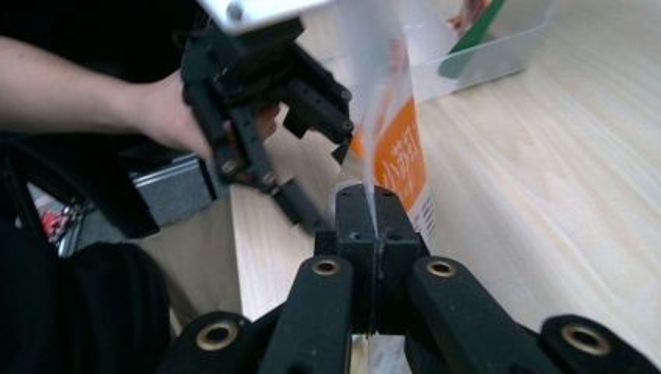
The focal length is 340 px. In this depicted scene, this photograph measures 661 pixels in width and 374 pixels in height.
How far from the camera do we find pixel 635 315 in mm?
194

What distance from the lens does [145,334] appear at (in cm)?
30.7

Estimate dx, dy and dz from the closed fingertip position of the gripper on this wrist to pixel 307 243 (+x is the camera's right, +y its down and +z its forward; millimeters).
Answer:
(-26, 38, 153)

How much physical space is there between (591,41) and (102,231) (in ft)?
4.556

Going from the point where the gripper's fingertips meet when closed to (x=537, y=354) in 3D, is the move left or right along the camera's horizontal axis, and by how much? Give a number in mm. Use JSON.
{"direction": "right", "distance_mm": 21}

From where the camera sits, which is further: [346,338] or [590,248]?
[590,248]

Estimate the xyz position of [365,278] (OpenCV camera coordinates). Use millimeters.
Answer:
(8, 21, 78)

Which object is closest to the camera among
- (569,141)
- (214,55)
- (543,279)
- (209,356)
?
(209,356)

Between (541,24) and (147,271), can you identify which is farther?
(147,271)

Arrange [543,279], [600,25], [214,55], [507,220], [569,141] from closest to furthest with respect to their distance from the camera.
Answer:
1. [214,55]
2. [543,279]
3. [507,220]
4. [569,141]
5. [600,25]

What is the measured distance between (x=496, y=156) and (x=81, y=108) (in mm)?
344

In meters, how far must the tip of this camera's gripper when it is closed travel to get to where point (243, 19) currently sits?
0.110

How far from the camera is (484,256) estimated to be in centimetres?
23.2

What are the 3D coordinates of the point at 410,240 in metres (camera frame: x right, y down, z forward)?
(0.018, 0.012, 0.075)

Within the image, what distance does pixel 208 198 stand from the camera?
46.43 inches

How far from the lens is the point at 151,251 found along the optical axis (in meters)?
0.397

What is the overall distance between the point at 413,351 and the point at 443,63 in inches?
10.60

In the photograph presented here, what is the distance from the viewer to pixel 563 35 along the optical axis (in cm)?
35.0

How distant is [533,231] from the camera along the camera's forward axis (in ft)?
0.772

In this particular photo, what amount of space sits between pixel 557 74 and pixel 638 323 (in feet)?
0.750

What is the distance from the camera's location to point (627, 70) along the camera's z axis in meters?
0.304

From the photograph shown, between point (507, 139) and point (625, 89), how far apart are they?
0.115 meters

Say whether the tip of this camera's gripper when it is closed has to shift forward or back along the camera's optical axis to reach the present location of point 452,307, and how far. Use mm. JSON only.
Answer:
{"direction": "back", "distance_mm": 54}

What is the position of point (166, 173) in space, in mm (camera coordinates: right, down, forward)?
(-625, -50, 1288)

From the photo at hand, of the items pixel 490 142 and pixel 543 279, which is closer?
pixel 543 279

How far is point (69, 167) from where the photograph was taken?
1.441 ft
